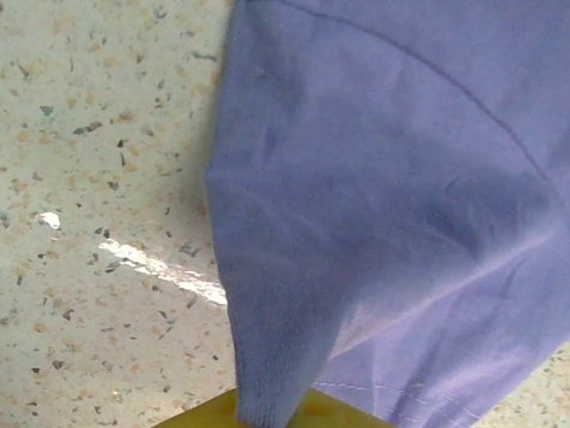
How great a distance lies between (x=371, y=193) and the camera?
14.4 centimetres

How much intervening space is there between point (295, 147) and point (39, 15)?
7.0 centimetres

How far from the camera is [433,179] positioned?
14.9 centimetres

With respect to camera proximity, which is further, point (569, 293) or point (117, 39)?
point (569, 293)

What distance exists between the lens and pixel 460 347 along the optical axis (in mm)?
173

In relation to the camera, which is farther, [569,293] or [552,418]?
[552,418]

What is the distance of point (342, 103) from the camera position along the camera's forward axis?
0.13 meters

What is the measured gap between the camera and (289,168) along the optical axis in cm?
13.5

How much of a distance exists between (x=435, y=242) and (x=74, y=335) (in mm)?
114

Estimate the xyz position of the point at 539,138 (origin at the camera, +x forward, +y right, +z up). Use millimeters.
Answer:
(157, 83, 25)

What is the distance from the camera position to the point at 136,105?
11.9 centimetres

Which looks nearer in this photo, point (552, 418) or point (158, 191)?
point (158, 191)

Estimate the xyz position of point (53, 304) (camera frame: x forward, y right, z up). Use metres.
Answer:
(0.130, -0.066, -0.026)

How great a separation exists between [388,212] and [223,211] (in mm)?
52

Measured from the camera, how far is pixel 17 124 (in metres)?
0.11

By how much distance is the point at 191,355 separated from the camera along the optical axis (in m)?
0.15

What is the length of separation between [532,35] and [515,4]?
0.038 feet

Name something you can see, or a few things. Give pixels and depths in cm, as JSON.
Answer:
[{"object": "lavender t-shirt", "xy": [401, 193], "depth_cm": 14.7}]
